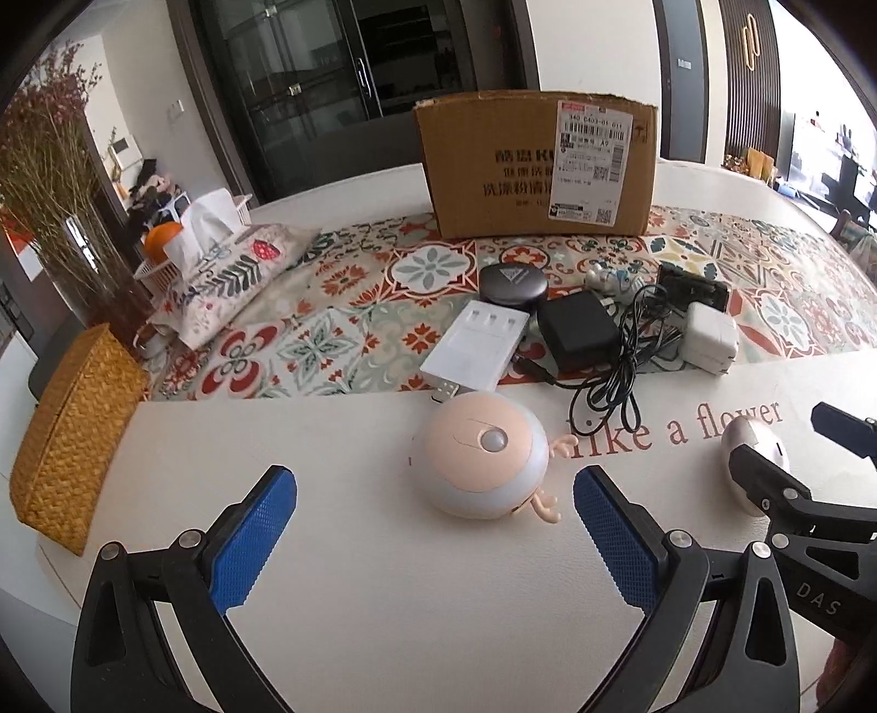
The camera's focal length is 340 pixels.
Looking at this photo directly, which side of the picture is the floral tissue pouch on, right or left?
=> Left.
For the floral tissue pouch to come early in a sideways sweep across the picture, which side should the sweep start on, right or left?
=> Left.
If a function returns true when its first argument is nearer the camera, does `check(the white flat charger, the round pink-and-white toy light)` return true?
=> No.
